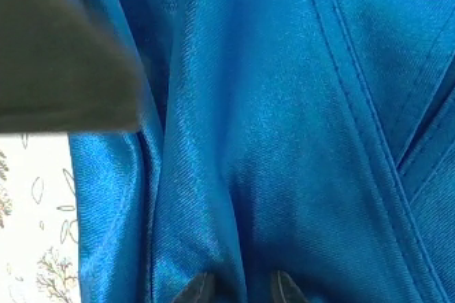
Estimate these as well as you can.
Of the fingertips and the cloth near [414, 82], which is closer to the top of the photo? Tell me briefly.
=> The cloth near [414, 82] is nearer the top of the photo than the fingertips.
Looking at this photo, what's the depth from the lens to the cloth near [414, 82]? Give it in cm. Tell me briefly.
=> About 13.3 centimetres.
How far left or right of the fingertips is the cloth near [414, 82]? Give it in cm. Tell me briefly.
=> 4.3 centimetres right, more or less.
